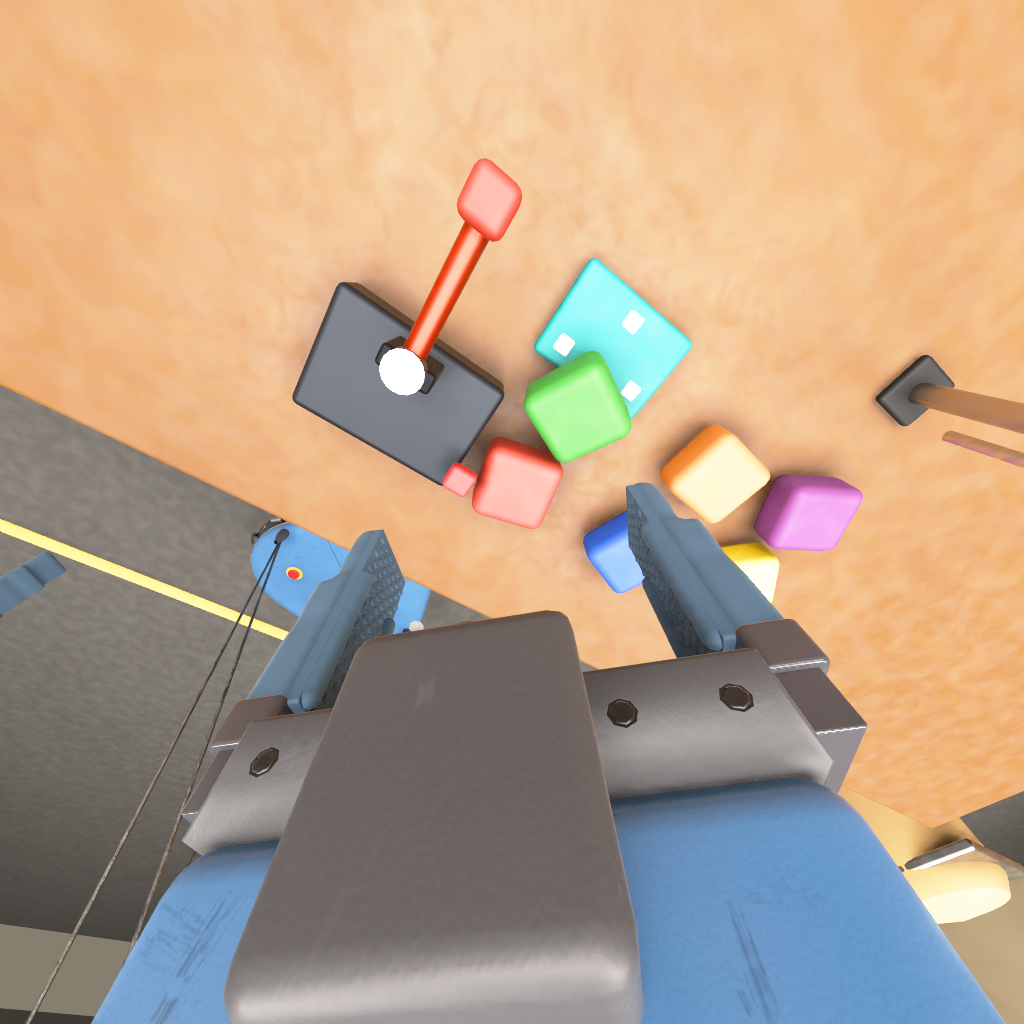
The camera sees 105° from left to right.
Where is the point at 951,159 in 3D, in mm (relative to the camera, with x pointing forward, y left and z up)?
(350, -394, 316)

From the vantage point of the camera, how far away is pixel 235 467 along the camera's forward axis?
47.9 centimetres

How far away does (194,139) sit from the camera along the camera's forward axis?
0.332 m

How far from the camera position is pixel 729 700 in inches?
2.39

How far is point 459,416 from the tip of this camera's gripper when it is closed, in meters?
0.274

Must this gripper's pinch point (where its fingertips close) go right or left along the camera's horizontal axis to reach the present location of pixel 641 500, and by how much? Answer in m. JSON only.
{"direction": "right", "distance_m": 0.046}

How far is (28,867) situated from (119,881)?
563 millimetres

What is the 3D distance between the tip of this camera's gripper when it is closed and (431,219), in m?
0.356

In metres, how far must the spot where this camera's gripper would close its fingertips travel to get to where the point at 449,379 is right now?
0.274

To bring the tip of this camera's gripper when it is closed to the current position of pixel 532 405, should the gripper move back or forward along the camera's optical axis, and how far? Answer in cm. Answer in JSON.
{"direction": "forward", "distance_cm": 23.4}

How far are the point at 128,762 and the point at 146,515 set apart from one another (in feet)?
5.715

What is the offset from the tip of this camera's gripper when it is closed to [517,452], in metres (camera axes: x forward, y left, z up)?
(0.272, -0.007, 0.075)

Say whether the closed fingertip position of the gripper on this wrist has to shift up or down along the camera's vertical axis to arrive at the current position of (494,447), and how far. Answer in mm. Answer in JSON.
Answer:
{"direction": "up", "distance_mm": 81}

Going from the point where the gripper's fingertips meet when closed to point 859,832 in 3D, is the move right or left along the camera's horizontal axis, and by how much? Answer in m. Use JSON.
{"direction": "right", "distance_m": 0.042}

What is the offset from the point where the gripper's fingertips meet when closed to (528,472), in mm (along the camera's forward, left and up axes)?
(273, -20, 54)

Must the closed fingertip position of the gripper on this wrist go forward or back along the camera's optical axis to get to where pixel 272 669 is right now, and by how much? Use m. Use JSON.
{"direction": "back", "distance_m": 0.060}

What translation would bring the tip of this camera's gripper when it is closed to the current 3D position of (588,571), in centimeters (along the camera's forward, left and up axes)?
(41.3, -11.3, -7.7)

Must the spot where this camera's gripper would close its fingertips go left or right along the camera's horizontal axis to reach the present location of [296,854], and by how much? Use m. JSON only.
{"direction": "left", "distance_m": 0.018}

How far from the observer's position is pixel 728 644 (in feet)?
0.274

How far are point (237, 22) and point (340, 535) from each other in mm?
469
